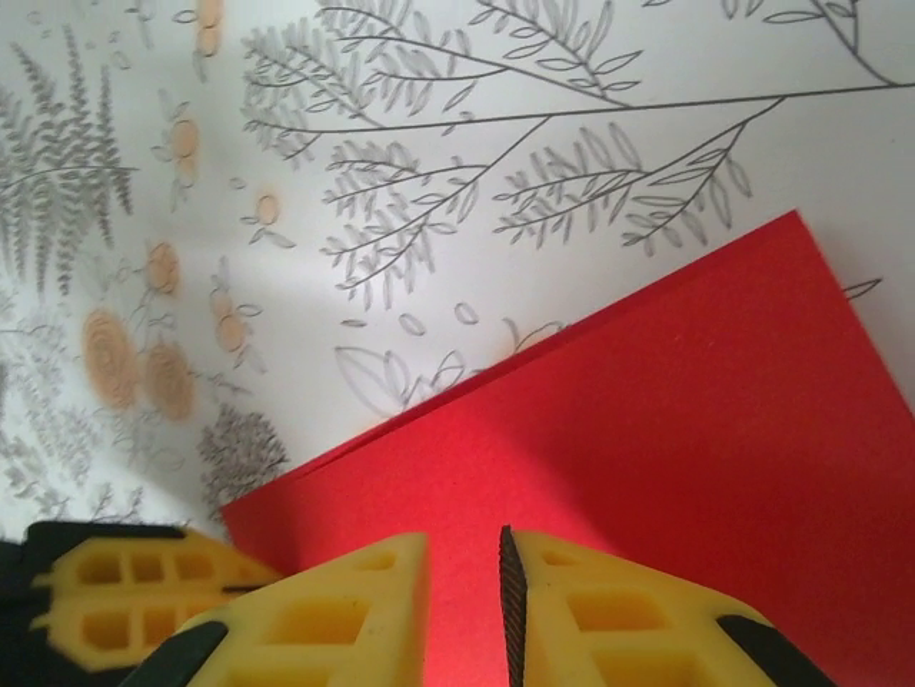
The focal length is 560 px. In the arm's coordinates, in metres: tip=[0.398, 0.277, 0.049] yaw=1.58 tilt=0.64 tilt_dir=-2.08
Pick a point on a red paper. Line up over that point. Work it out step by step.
Red paper: pixel (712, 432)
Where the gripper would land: (550, 488)
Error right in the picture ~ 0.032 m
Error up in the picture ~ 0.017 m
Picture right, in the arm's axes = (cos(yaw), sin(yaw)) = (cos(1.58), sin(1.58)) = (-0.009, 1.000)
Picture up, in the arm's axes = (-sin(yaw), cos(yaw)) = (-1.000, -0.009)
Move = error right * picture right + error up * picture up = 0.032 * (-0.009, 1.000) + 0.017 * (-1.000, -0.009) = (-0.017, 0.032) m
Target = tip + move = (0.398, 0.277) + (-0.017, 0.032) = (0.381, 0.309) m
Distance to move = sqrt((-0.017)**2 + 0.032**2) = 0.036 m
Lined up before the move (within 0.02 m)? 0.036 >= 0.02, so no
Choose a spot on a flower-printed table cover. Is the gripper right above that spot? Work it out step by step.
Flower-printed table cover: pixel (288, 215)
Where the gripper would land: (550, 488)
Error right in the picture ~ -0.075 m
Error up in the picture ~ 0.063 m
Picture right, in the arm's axes = (cos(yaw), sin(yaw)) = (cos(1.58), sin(1.58)) = (-0.009, 1.000)
Picture up, in the arm's axes = (-sin(yaw), cos(yaw)) = (-1.000, -0.009)
Move = error right * picture right + error up * picture up = -0.075 * (-0.009, 1.000) + 0.063 * (-1.000, -0.009) = (-0.062, -0.076) m
Target = tip + move = (0.398, 0.277) + (-0.062, -0.076) = (0.336, 0.201) m
Distance to move = sqrt((-0.062)**2 + (-0.076)**2) = 0.098 m
Lined up (within 0.02 m)? 0.098 >= 0.02, so no
